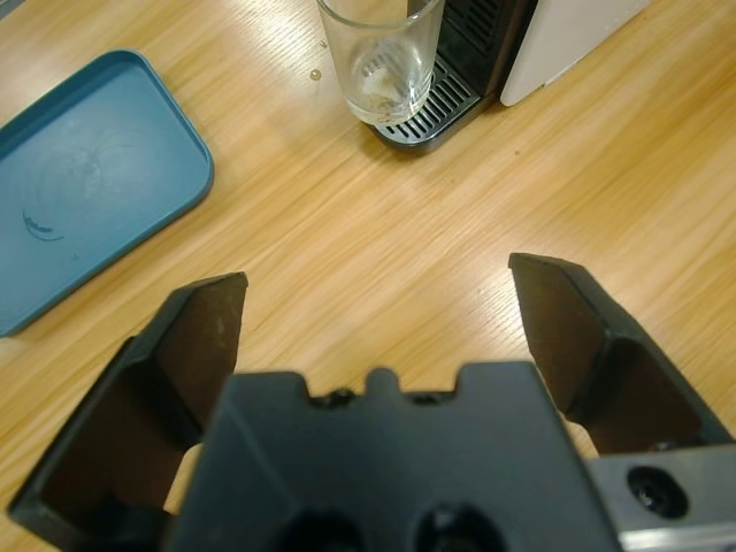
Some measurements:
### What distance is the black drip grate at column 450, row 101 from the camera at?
25.3 centimeters.

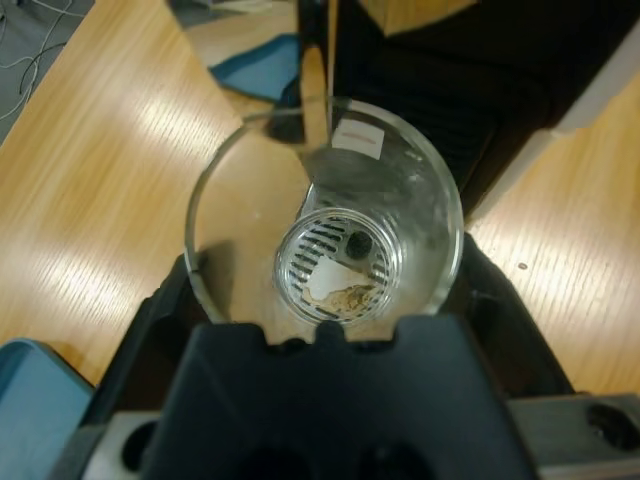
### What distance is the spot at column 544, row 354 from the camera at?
6.5 centimeters.

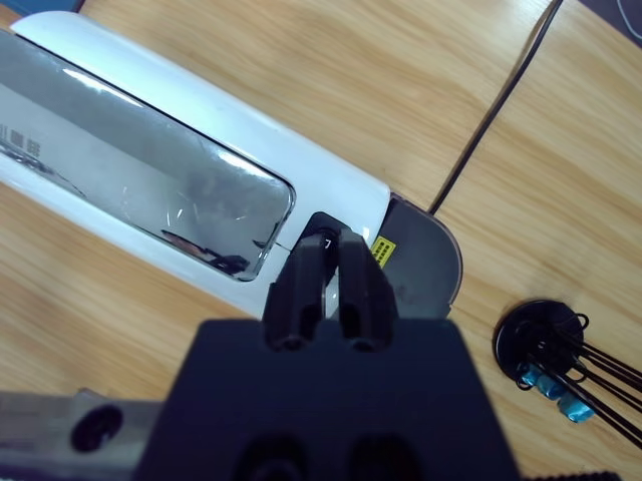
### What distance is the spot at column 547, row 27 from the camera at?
31.6 centimeters.

